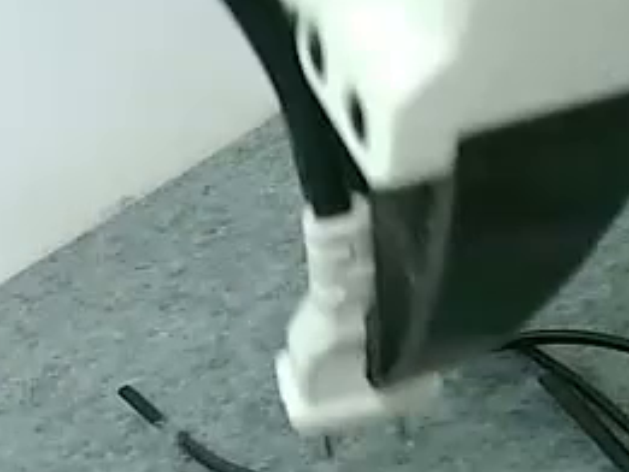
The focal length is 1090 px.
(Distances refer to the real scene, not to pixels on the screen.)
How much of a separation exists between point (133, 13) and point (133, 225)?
0.301ft

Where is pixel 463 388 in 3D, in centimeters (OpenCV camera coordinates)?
(4.3, 4.4, 32.1)

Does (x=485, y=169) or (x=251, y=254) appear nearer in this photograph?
(x=485, y=169)

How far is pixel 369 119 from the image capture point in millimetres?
101

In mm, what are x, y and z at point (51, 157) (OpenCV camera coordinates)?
(-114, -35, 468)

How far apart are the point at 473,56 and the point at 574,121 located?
0.052 feet

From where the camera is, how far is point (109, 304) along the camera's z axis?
0.420 metres

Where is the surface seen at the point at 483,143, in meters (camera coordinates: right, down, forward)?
(0.015, -0.008, 0.104)

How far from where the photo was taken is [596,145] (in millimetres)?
110

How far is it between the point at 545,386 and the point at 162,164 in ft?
0.811

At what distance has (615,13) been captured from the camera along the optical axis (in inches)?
3.87

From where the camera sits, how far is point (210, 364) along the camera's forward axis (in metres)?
0.367

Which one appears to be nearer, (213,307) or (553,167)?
(553,167)

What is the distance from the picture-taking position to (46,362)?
1.310 ft

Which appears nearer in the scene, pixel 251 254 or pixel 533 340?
pixel 533 340

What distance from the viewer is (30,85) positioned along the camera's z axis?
45.5cm

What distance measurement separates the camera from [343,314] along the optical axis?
0.154m

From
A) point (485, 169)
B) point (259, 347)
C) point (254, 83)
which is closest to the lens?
point (485, 169)

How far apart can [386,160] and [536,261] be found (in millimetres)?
31

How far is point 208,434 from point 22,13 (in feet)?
0.682

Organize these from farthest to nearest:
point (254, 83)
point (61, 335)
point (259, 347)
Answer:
point (254, 83)
point (61, 335)
point (259, 347)

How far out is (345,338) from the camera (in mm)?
158

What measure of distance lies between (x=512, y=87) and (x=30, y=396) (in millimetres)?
318
